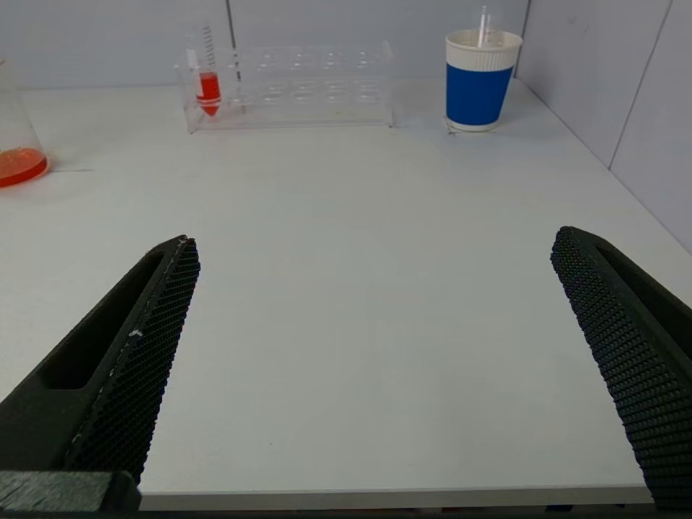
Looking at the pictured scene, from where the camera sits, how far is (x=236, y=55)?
2.086 feet

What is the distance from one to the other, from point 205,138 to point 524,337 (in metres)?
0.402

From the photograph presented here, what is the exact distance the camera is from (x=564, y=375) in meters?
0.262

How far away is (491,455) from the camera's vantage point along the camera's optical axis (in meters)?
0.225

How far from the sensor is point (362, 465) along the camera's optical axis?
22.2 centimetres

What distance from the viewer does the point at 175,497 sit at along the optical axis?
0.213 meters

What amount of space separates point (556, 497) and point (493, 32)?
470 mm

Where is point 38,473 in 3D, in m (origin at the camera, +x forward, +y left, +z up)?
(0.060, 0.040, -0.028)

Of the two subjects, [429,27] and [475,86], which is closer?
[475,86]

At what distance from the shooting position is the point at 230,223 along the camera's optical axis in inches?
15.29

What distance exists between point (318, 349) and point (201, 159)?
289 mm

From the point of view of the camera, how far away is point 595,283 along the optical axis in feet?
0.348

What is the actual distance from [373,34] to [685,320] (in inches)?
25.26

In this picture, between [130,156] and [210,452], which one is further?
[130,156]

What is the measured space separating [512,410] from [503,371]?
0.083ft

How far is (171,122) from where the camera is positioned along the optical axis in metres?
0.563

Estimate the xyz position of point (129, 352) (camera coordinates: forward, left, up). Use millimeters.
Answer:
(84, 39, -17)

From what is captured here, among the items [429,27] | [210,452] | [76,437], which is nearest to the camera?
[76,437]

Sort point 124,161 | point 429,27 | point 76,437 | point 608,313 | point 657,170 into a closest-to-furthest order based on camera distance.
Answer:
point 76,437 < point 608,313 < point 657,170 < point 124,161 < point 429,27

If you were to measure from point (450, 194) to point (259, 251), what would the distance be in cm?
17.7

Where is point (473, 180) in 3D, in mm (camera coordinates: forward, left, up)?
(439, -118, 73)

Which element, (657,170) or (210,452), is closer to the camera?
(210,452)

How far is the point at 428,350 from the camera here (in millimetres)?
278
